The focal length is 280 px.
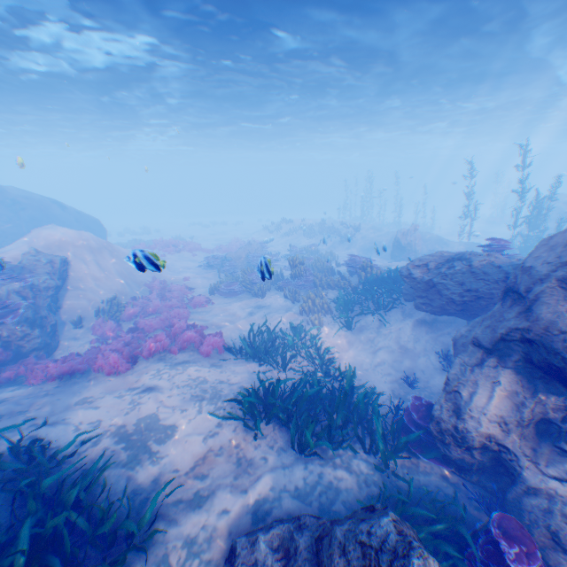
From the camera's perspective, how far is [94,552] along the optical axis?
428 cm

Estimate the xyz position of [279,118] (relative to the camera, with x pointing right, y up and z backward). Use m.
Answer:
(-0.41, 17.16, -29.44)

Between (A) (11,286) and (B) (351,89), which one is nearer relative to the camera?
(A) (11,286)

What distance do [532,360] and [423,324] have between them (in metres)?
5.24

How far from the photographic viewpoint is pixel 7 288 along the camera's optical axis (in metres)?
10.4

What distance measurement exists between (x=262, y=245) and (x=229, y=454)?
19.4 meters

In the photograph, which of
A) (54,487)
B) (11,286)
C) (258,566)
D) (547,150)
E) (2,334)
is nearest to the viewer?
(258,566)

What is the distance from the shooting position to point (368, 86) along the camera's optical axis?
68.2 ft

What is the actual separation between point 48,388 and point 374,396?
9.02 m

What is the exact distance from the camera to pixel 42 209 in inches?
866

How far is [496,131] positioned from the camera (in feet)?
132

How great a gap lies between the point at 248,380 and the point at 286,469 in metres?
3.23

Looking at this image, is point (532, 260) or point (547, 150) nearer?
point (532, 260)

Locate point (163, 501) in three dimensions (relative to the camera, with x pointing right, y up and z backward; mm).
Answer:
(-2058, -3743, -4859)

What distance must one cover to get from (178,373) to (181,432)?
2.31 metres

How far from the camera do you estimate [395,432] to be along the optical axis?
7.39 meters

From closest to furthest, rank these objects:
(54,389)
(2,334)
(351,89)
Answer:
(54,389) < (2,334) < (351,89)

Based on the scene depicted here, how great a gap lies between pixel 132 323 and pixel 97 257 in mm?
4437

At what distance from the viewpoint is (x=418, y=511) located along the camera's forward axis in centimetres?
488

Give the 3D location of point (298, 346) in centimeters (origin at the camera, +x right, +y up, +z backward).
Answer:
(57, -248, -1112)

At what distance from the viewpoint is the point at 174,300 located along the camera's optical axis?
15.1m

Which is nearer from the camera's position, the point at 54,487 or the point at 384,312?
the point at 54,487

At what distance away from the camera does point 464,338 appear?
7.61 meters
